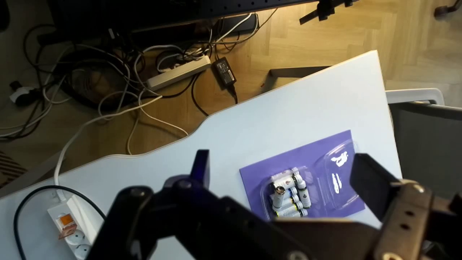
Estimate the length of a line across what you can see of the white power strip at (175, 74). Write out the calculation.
Actual span ≈ 30.7 cm
Edge pixels: (148, 86), (210, 60)
Span in pixels = √((210 - 148)² + (86 - 60)²) = 67 px
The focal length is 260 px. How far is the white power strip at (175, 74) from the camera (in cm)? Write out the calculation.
Distance = focal length × actual span / span in pixels = 260 × 30.7 / 67 = 119.1 cm
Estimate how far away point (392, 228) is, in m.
0.084
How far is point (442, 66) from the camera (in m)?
1.625
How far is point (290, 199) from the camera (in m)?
0.708
